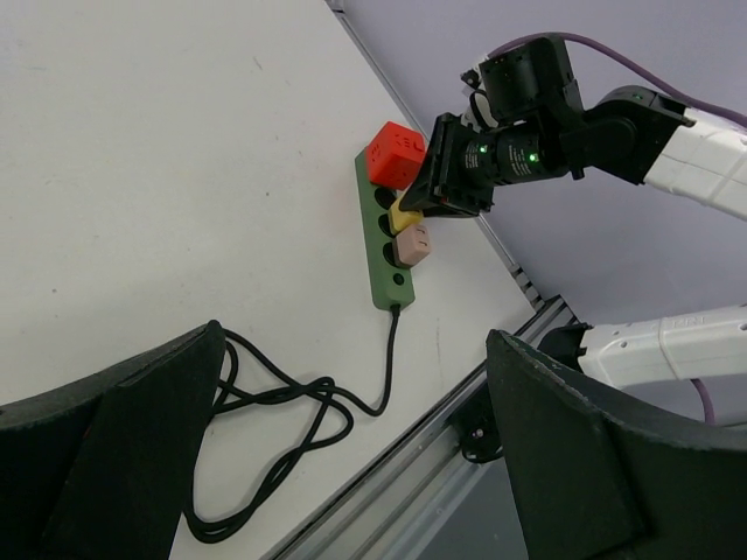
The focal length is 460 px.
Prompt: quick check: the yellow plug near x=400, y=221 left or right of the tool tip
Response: I'd say right.

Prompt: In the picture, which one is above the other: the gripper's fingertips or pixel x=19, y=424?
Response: In the picture, the gripper's fingertips are above pixel x=19, y=424.

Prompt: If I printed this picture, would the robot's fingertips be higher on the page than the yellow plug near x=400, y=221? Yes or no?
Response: No.

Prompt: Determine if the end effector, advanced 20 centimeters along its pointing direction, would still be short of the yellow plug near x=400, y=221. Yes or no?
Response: Yes

